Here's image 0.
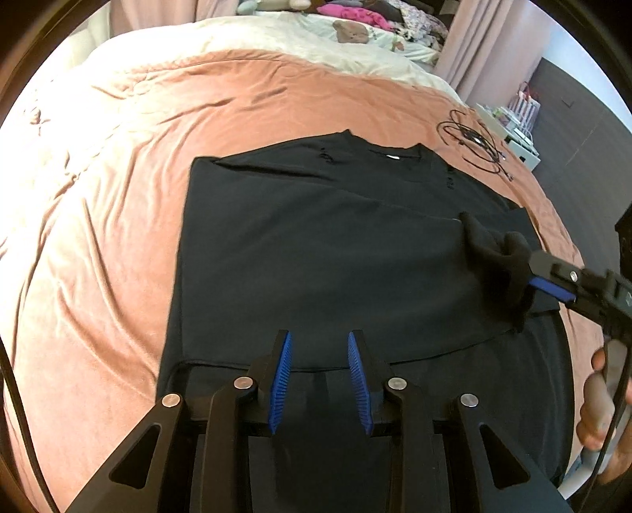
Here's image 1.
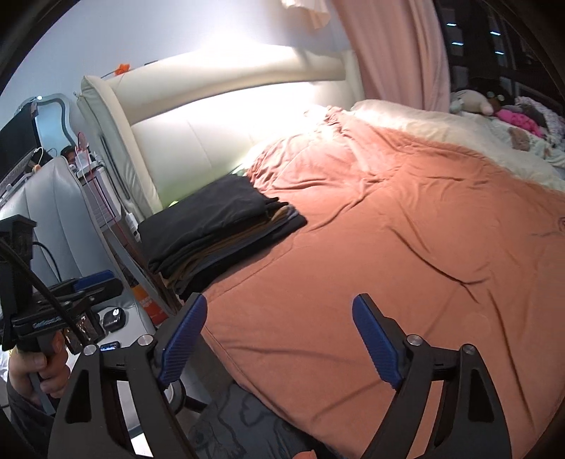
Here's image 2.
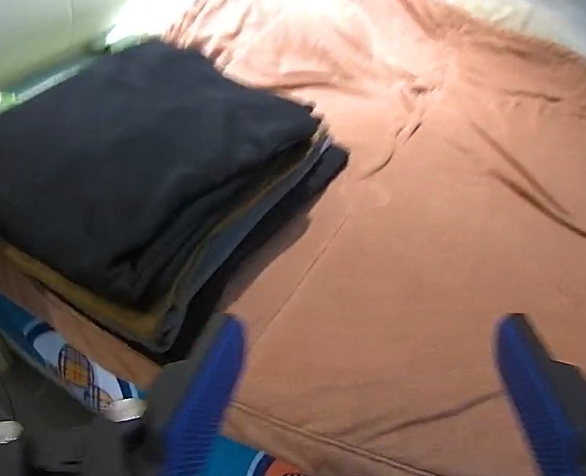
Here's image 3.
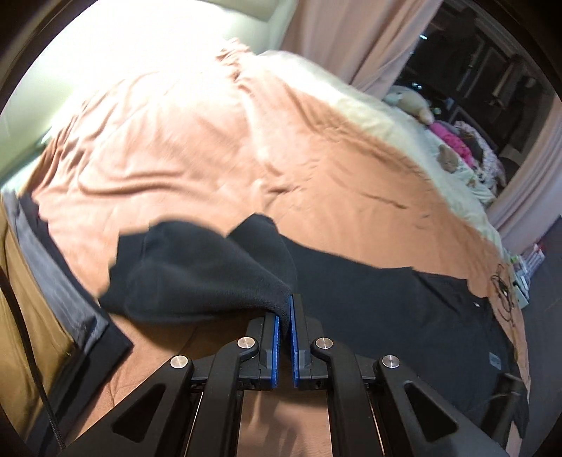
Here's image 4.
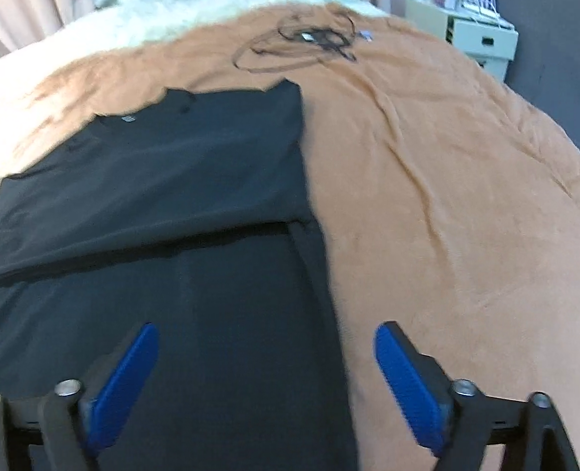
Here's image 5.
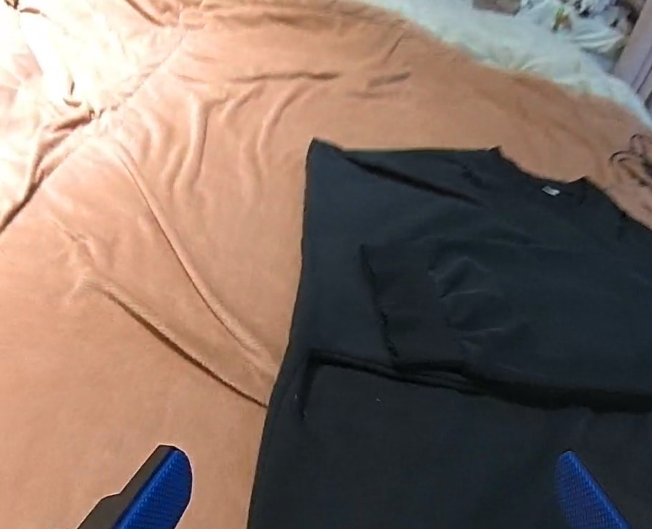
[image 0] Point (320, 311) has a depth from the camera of 0.206 meters.
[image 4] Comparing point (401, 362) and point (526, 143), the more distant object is point (526, 143).
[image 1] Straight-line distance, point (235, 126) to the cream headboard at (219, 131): 0.083 meters.
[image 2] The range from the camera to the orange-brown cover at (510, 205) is 0.497 meters.
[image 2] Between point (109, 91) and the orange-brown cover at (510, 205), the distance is 0.460 meters.
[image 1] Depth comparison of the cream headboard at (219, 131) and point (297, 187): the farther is the cream headboard at (219, 131).
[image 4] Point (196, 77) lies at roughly 0.478 meters from the camera.
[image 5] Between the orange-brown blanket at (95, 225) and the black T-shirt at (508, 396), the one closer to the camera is the black T-shirt.
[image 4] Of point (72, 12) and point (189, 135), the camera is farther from point (72, 12).
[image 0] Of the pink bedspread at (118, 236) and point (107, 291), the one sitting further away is the pink bedspread at (118, 236).
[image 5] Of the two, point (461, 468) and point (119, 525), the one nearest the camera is point (119, 525).
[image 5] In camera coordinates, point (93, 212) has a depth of 0.342 meters.
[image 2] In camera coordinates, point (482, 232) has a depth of 0.449 meters.
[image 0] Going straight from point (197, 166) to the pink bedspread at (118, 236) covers 0.135 meters.
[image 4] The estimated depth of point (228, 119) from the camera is 0.347 meters.
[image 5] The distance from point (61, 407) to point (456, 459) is 0.239 meters.
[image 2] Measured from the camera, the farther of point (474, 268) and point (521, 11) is point (521, 11).
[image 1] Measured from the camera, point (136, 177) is 0.807 meters away.
